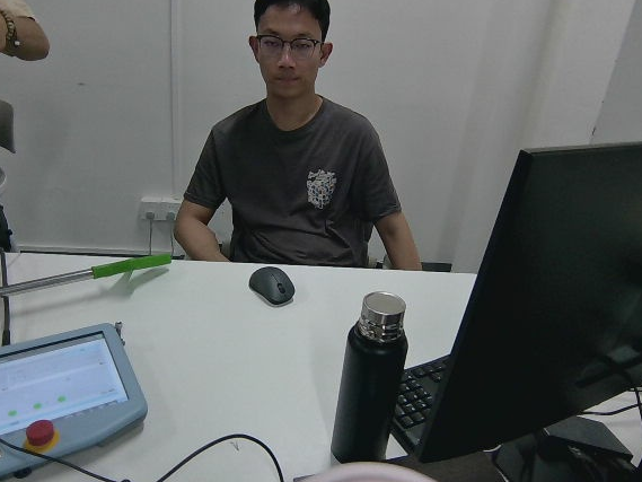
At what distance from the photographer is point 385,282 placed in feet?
3.539

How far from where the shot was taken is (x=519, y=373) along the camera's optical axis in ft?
1.585

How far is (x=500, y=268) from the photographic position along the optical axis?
1.285 feet

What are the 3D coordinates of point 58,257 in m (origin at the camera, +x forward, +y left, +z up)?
(1.034, 0.523, -0.034)

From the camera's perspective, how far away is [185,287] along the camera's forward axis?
98.5 cm

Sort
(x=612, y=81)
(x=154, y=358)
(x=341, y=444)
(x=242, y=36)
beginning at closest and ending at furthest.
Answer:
(x=341, y=444), (x=154, y=358), (x=612, y=81), (x=242, y=36)

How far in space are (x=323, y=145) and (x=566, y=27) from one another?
41.22 inches

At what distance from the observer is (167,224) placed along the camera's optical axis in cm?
233.3

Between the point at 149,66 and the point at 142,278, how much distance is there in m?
1.331

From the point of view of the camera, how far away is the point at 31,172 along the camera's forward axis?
2.185 m

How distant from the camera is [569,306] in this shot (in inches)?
18.13

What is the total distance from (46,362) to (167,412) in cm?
18.5

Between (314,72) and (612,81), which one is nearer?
(314,72)

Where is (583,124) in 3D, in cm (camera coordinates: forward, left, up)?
(166.4, -83.6, 37.0)

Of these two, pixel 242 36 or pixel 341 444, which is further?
pixel 242 36

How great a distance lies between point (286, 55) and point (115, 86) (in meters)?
1.178

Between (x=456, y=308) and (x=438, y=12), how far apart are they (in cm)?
150.1

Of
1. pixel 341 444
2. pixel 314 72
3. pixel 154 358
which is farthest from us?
pixel 314 72

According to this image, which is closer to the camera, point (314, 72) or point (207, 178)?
point (314, 72)

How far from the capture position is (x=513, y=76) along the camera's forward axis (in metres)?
1.879

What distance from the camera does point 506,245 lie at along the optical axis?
0.381 meters

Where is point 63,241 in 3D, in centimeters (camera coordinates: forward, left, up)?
(233.6, 115.7, 0.0)

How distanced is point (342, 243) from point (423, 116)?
1115mm
